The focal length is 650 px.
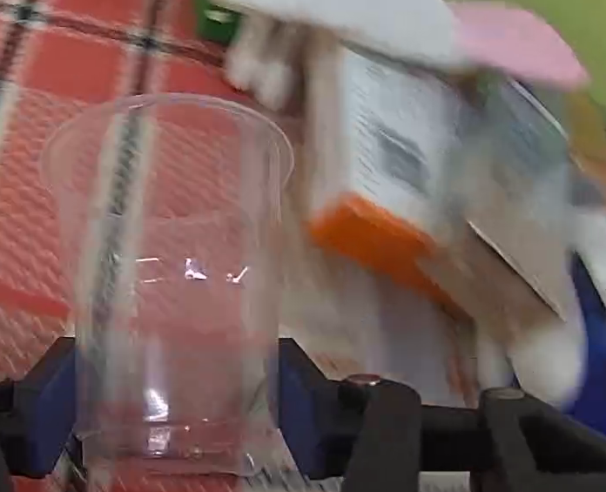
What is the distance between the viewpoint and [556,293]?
166mm

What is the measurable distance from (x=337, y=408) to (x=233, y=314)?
4.3 cm

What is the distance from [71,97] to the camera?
0.21 meters

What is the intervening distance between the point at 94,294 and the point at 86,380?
0.066 ft

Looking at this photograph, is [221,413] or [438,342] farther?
[438,342]

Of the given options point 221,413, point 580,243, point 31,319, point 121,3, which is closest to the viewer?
point 221,413

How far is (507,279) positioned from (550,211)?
40 millimetres

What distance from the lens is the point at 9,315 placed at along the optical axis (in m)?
0.16

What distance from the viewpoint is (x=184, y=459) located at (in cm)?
12.9

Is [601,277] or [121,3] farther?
[121,3]

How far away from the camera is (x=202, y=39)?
257mm

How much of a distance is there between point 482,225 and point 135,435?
10.0 centimetres

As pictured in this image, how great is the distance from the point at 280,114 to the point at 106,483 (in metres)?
0.15

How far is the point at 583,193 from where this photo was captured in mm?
226

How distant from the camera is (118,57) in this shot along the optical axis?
0.762 ft

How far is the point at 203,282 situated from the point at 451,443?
2.73 inches

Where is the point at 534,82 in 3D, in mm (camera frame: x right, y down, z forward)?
(98, -65, 252)

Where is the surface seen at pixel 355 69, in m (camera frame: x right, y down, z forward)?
(0.019, -0.058, 0.211)

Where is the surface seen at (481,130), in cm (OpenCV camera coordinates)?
(5.9, -3.6, 20.3)

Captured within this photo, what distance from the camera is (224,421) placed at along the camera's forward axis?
5.24 inches

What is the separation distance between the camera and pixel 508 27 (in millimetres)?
252

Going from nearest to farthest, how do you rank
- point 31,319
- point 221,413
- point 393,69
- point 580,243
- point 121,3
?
point 221,413
point 31,319
point 580,243
point 393,69
point 121,3

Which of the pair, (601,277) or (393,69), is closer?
(601,277)
